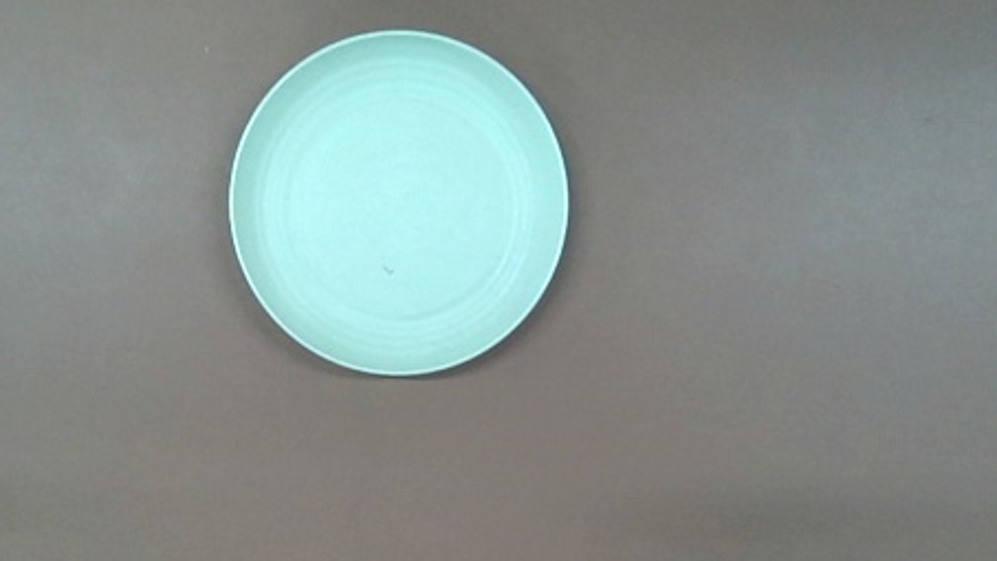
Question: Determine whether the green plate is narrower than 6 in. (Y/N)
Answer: N

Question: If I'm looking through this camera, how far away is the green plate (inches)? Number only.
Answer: 22.8

